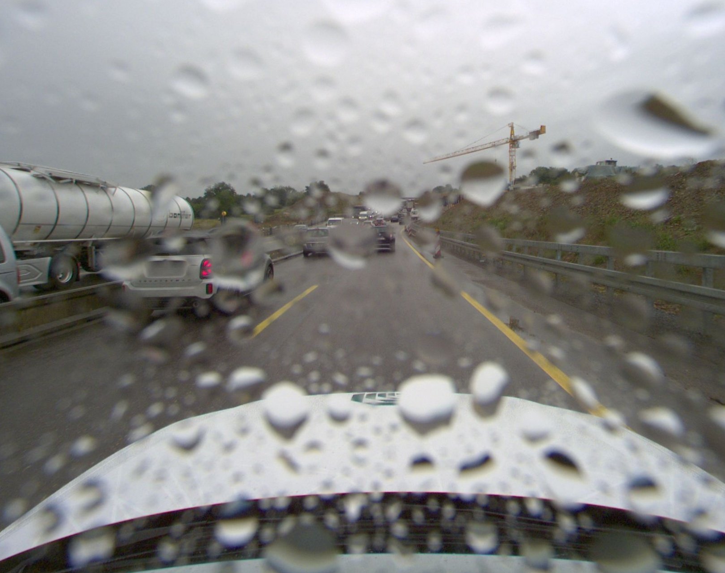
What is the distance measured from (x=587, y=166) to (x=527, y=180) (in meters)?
23.2

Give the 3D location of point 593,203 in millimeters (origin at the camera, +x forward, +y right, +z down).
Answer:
(25167, 13927, -4931)

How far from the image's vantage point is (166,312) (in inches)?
261

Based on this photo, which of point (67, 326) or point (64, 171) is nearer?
point (67, 326)

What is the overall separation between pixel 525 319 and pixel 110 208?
45.8 ft

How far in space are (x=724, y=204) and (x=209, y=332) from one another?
17351 mm

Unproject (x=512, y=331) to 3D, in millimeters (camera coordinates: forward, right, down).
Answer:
(6300, 2167, 621)

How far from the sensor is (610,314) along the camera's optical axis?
7.59 metres

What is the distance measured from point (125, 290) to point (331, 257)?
659 inches

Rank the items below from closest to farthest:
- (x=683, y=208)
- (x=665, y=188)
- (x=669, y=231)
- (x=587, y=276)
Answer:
(x=587, y=276) < (x=669, y=231) < (x=683, y=208) < (x=665, y=188)

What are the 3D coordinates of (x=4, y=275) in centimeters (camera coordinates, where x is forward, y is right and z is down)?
(728, -571, -21)

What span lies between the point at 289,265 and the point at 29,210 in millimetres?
9470

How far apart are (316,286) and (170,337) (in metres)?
5.39

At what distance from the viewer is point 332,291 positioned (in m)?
10.7

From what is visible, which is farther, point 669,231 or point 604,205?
point 604,205

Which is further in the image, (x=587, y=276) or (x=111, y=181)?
(x=111, y=181)

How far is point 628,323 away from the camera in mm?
6828

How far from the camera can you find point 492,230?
35086mm

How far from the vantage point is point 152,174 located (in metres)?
6.82

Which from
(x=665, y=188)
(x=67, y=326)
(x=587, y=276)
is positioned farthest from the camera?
(x=665, y=188)

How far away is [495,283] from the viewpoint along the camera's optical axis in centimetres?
1171

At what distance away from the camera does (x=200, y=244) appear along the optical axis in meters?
6.97

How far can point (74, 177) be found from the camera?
1322cm
